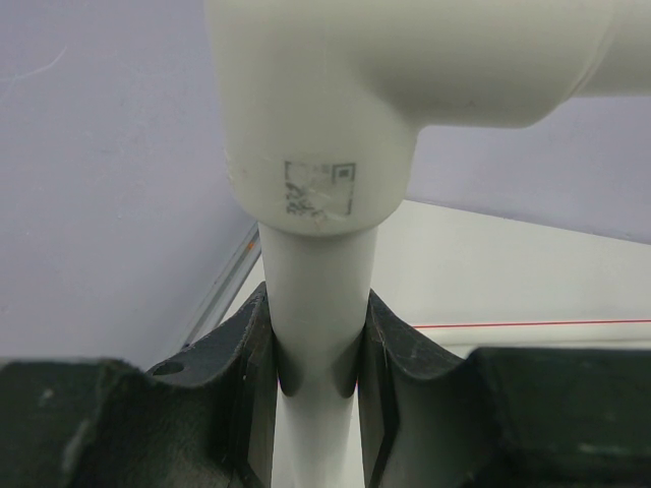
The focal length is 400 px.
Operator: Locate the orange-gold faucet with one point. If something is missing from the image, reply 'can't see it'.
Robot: can't see it
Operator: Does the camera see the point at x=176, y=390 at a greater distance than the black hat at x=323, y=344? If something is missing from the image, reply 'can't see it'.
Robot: can't see it
